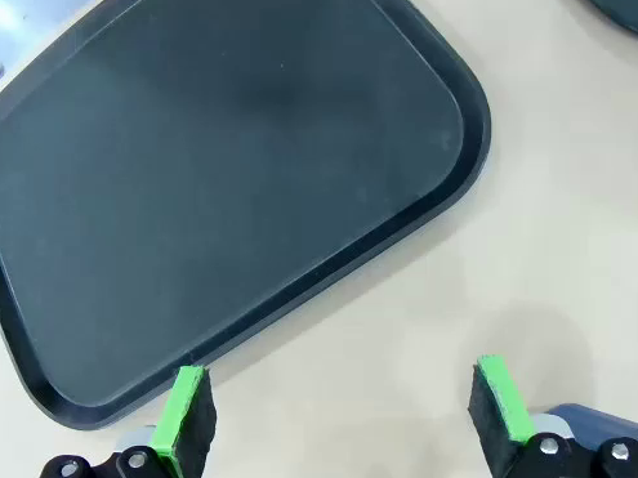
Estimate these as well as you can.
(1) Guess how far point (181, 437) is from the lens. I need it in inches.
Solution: 4.1 in
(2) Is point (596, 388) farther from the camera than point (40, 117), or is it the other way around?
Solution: Point (40, 117)
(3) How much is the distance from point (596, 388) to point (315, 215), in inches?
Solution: 7.5 in
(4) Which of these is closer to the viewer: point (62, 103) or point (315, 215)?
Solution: Point (315, 215)
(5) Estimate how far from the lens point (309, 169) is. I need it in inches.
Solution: 10.3 in
